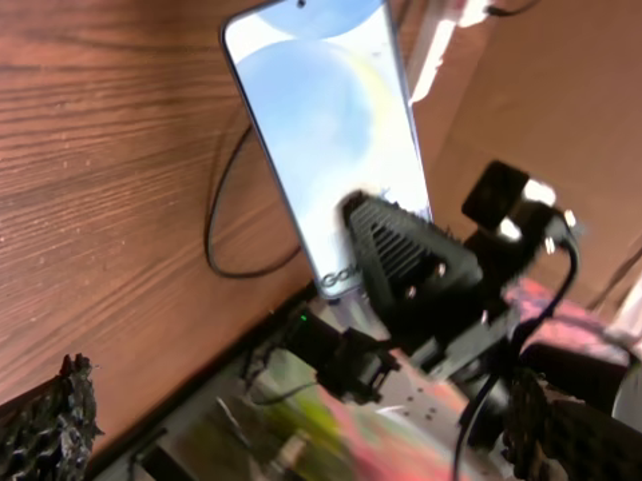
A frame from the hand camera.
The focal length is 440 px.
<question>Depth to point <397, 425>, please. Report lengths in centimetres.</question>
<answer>Around 52.7cm</answer>
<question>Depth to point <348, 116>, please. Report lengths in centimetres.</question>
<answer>Around 21.2cm</answer>
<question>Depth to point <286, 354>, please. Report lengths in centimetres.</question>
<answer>Around 59.9cm</answer>
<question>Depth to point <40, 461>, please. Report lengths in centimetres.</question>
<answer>Around 7.9cm</answer>
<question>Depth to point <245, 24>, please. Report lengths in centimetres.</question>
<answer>Around 18.0cm</answer>
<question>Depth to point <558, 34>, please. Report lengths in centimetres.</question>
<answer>Around 78.8cm</answer>
